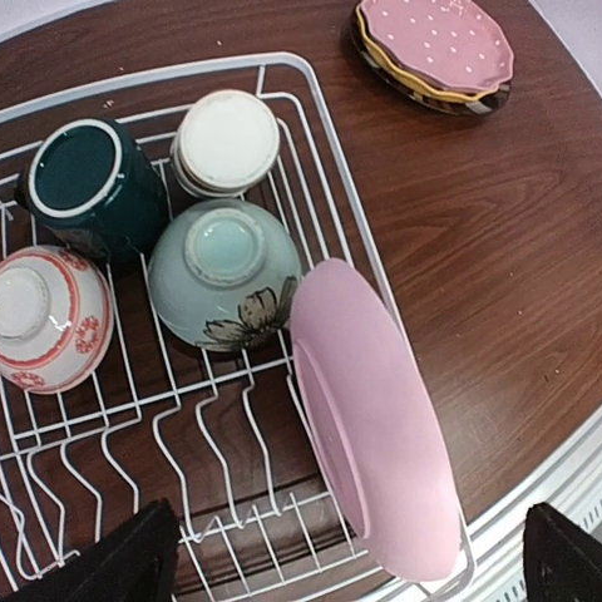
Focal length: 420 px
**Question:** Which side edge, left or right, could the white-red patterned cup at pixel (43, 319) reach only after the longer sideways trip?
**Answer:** Right

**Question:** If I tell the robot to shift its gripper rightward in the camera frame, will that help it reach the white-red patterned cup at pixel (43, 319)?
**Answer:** No

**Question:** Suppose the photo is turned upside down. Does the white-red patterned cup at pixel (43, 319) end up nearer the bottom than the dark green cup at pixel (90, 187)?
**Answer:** No

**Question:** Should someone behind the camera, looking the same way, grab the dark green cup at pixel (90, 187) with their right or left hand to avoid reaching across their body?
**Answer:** Left

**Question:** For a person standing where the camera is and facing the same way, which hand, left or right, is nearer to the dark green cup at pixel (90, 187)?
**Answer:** Left

